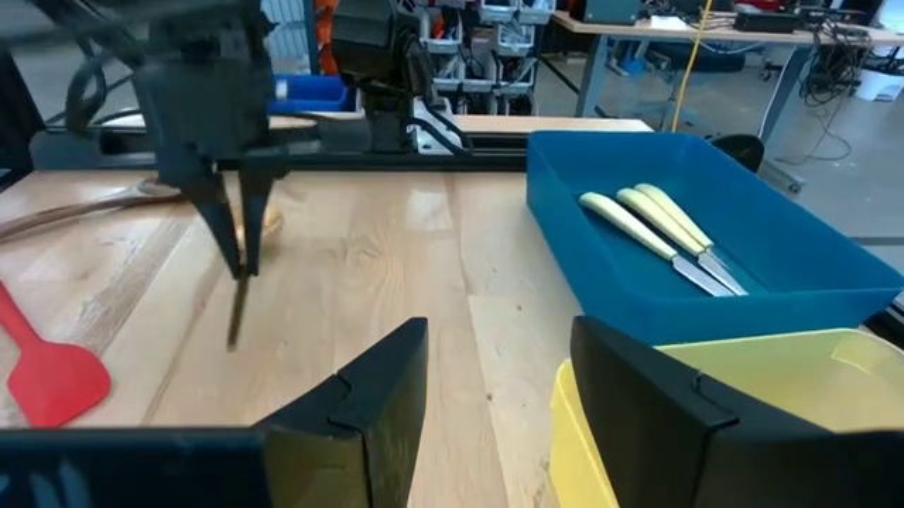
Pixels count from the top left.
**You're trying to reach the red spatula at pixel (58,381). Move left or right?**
Left, no doubt.

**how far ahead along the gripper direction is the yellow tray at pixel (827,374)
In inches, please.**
Around 4 in forward.

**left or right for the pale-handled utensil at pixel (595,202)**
My answer: right.

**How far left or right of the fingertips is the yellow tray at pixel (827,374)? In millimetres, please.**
That's 195 mm to the right.

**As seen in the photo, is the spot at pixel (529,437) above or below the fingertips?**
In the photo, the spot at pixel (529,437) is below the fingertips.

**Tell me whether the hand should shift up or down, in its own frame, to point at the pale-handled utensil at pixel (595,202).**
You'd move down.

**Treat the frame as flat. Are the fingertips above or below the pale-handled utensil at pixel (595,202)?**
In the frame, the fingertips are below the pale-handled utensil at pixel (595,202).

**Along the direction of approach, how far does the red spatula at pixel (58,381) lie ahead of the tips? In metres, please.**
0.12 m along the approach axis.

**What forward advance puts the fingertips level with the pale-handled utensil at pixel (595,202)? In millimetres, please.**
Estimated 332 mm.

